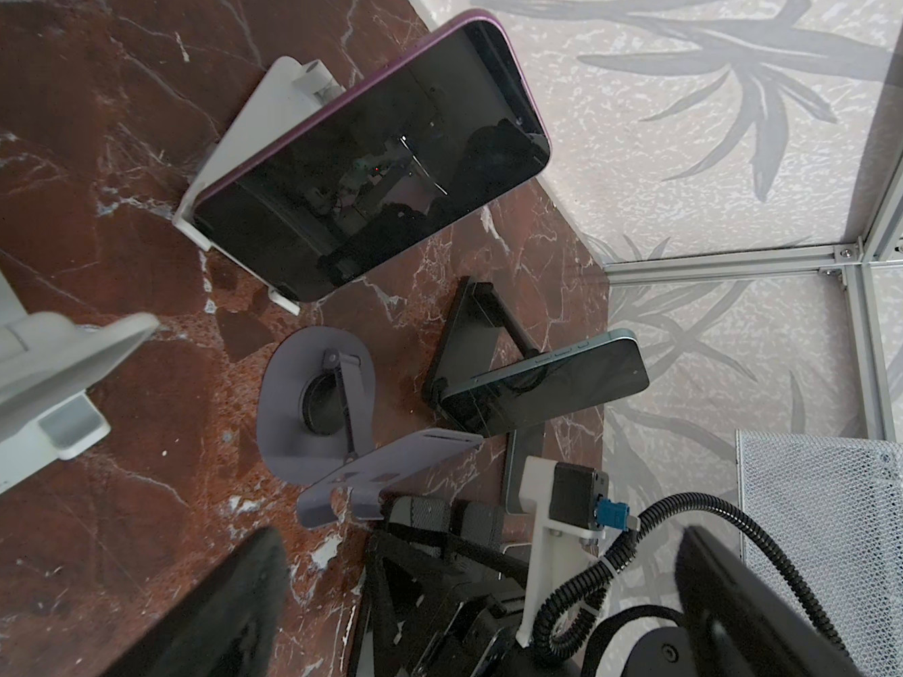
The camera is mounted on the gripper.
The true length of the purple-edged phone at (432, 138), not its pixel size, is 144 mm.
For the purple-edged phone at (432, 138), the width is 69 mm.
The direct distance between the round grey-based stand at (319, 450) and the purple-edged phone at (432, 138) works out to 180 mm.
